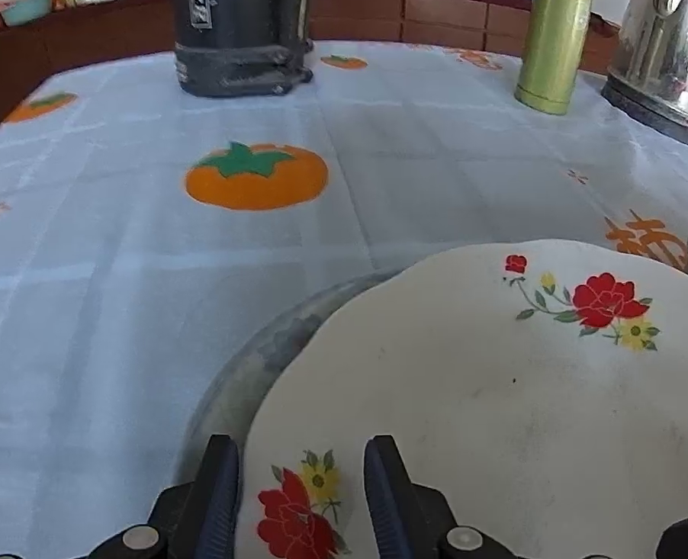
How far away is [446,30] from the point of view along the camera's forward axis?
192.6 centimetres

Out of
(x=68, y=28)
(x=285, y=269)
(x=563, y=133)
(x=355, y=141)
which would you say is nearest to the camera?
(x=285, y=269)

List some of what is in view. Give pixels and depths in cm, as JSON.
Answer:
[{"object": "table", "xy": [63, 298], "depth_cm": 19.7}]

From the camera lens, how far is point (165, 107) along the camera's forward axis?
15.02 inches

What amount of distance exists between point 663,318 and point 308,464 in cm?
12.8

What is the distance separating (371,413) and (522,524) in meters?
0.06

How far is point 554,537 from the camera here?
0.12 m

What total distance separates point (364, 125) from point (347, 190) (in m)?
0.10

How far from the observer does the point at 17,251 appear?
8.83 inches

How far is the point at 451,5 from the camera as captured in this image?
1846 mm

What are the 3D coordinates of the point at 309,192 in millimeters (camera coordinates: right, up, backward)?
(-20, 51, -271)

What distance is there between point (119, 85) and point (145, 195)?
0.906 ft

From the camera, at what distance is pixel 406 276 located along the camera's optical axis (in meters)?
0.15

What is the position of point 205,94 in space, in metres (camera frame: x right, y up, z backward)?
(-0.122, 0.173, -0.394)

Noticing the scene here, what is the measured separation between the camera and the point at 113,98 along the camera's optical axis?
41.2cm

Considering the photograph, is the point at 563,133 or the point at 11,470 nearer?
the point at 11,470

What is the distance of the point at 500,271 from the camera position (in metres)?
0.16

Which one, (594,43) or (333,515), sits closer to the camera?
(333,515)
